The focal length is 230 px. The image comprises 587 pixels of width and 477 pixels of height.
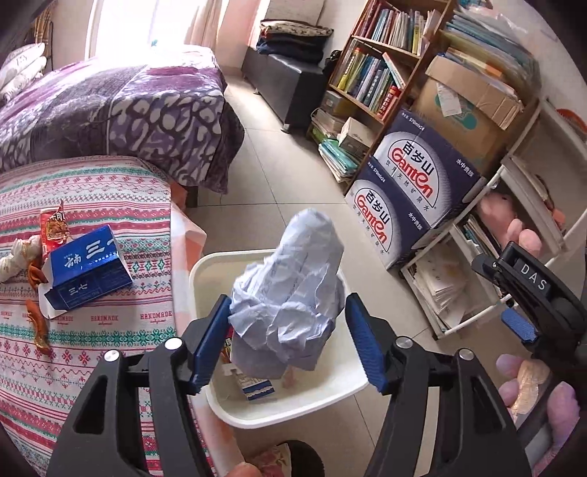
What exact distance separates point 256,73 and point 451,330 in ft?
6.58

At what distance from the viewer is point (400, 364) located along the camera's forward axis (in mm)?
65

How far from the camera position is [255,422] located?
0.18m

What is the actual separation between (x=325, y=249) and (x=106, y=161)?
47.6cm

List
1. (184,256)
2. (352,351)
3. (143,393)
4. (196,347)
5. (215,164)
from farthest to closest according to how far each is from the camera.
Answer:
(215,164) → (352,351) → (184,256) → (143,393) → (196,347)

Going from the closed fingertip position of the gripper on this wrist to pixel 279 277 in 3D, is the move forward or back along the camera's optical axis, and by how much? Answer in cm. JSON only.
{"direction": "back", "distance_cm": 2.7}

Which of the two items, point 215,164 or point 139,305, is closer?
point 139,305

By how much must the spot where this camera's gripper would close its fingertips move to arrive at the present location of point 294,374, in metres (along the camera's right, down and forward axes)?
(0.012, 0.254, 0.308)

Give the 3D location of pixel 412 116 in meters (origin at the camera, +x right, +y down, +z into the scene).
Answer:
(0.401, -0.411, 0.569)

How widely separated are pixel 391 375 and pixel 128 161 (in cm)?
49.6

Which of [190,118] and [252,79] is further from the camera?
[252,79]

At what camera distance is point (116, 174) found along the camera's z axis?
0.31m

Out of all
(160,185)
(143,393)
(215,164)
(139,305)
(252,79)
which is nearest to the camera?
(143,393)

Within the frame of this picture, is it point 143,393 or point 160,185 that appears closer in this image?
point 143,393

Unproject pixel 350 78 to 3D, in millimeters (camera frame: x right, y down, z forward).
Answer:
(286, -768, 824)

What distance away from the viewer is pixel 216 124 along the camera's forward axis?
44.7 cm

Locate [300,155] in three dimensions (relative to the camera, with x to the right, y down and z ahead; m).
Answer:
(0.056, -0.430, 1.051)

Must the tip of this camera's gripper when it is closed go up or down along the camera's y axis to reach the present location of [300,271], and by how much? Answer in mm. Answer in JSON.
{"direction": "up", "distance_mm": 22}

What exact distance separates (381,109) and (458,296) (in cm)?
75.8

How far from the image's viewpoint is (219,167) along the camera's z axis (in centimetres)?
50.5

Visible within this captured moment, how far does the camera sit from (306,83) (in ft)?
3.01

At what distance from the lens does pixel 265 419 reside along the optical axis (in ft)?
0.61

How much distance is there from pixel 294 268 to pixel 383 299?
2.194ft

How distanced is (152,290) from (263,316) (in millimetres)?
203

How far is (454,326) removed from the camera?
59.4 centimetres

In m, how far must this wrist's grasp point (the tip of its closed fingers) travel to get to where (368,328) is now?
0.06

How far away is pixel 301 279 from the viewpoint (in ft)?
0.34
